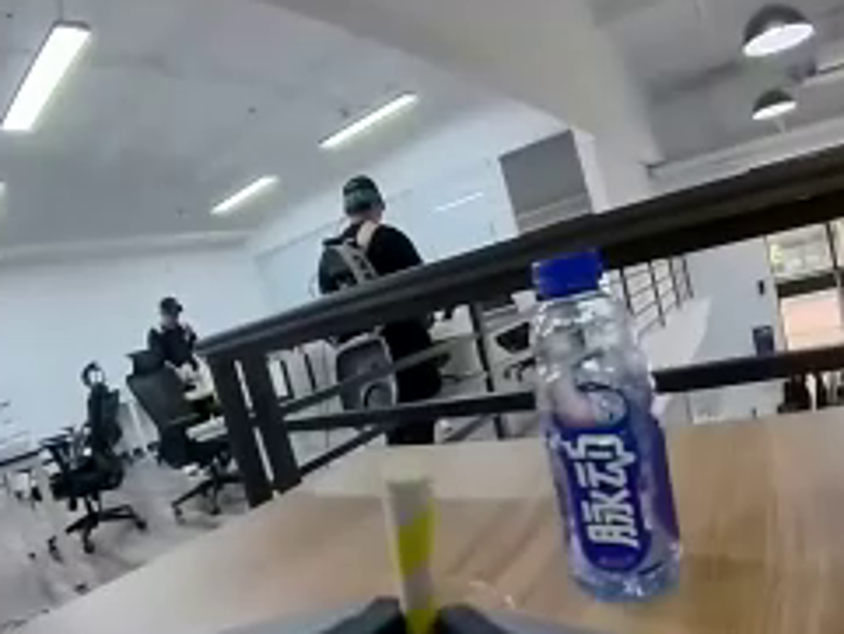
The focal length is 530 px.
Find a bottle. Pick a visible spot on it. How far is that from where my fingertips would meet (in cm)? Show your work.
Where the fingertips would meet: at (379, 595), depth ≈ 10.7 cm
Bottle: at (604, 425), depth ≈ 27.5 cm
Ahead = object depth − fingertip depth = 27.5 − 10.7 = 16.8 cm
Right of the fingertips ≈ 11.0 cm
Down from the fingertips ≈ -0.9 cm
Total distance = √(ahead² + right² + down²) = √(16.8² + 11.0² + (-0.9)²) = 20.1 cm
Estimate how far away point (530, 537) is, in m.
0.416
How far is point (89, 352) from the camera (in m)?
5.548
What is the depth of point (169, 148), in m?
5.149
